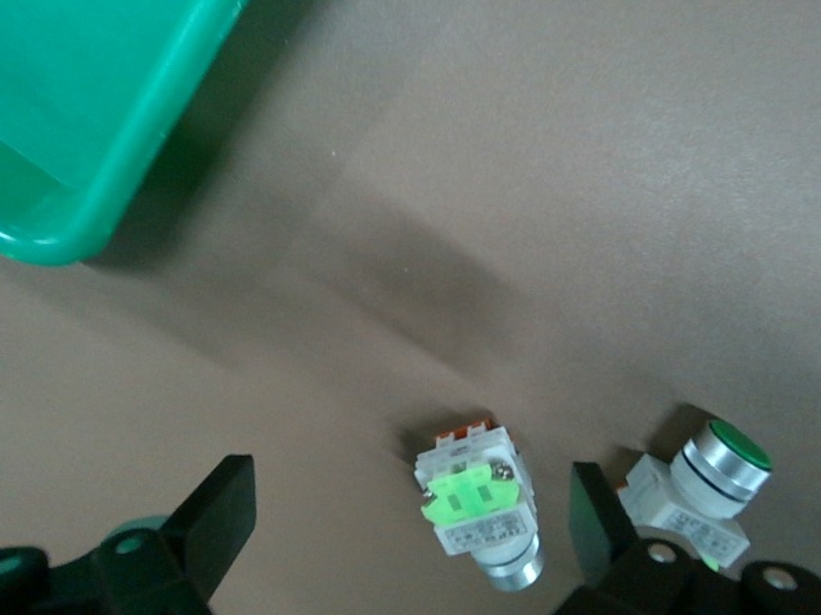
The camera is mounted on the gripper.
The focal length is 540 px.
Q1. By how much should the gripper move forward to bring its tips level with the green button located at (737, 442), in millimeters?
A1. 32 mm

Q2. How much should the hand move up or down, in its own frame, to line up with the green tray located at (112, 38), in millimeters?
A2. Up by 143 mm

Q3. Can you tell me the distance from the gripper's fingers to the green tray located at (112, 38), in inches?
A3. 6.9 in

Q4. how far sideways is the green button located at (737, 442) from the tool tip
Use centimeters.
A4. Right by 11.7 cm

